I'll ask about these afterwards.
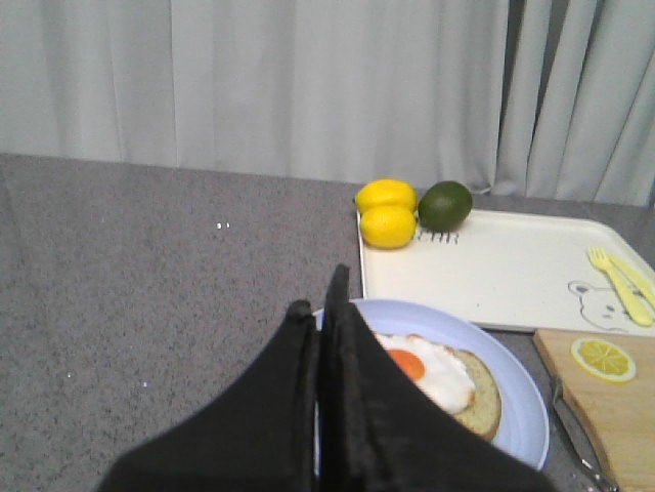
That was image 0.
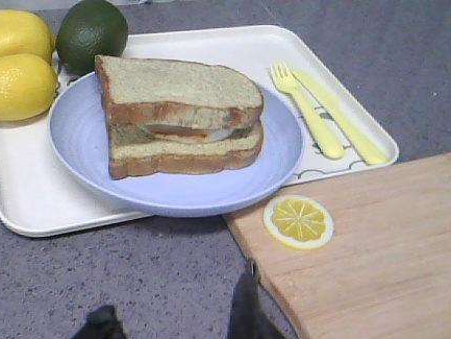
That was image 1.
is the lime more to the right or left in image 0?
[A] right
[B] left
A

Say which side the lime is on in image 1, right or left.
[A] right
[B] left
B

